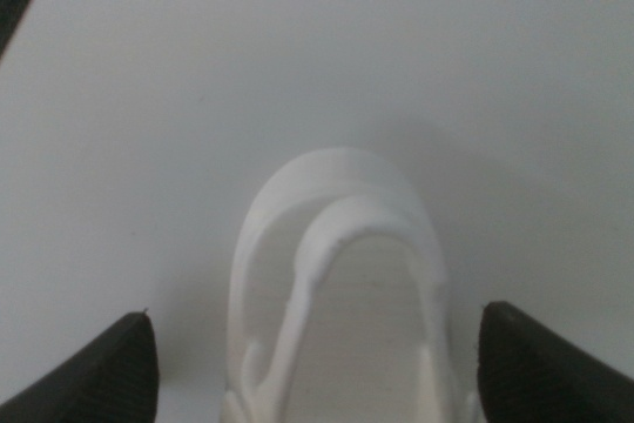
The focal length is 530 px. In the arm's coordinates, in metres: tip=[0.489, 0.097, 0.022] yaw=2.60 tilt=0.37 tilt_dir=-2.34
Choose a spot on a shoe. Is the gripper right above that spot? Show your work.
Shoe: pixel (335, 295)
Where the gripper would land: (313, 324)
Offset right in the image ≈ 0.006 m
Offset up in the image ≈ 0.007 m
Image right, in the arm's axes = (cos(yaw), sin(yaw)) = (cos(2.60), sin(2.60)) = (-0.857, 0.516)
Image up, in the arm's axes = (-sin(yaw), cos(yaw)) = (-0.516, -0.857)
Move = offset right × image right + offset up × image up = 0.006 × (-0.857, 0.516) + 0.007 × (-0.516, -0.857) = (-0.009, -0.003) m
New position = tip + move = (0.489, 0.097) + (-0.009, -0.003) = (0.480, 0.094) m
Distance to move = √((-0.009)² + (-0.003)²) = 0.009 m
Lined up (within 0.02 m)? 0.009 < 0.02, so yes
